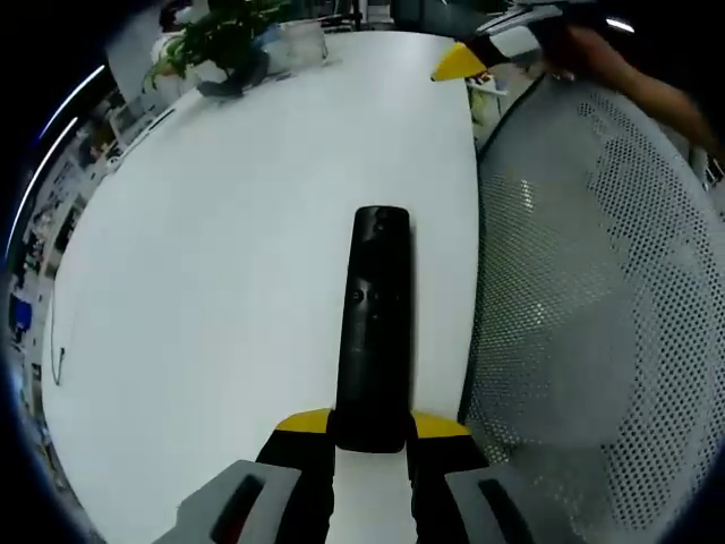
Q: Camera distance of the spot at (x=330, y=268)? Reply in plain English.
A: 15.9 cm, roughly.
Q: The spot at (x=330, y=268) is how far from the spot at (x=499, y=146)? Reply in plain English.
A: About 18.8 cm.
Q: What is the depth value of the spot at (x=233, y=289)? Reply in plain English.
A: Looks like 15.6 cm.
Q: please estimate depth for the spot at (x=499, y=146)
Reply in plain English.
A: Depth: 17.2 cm.
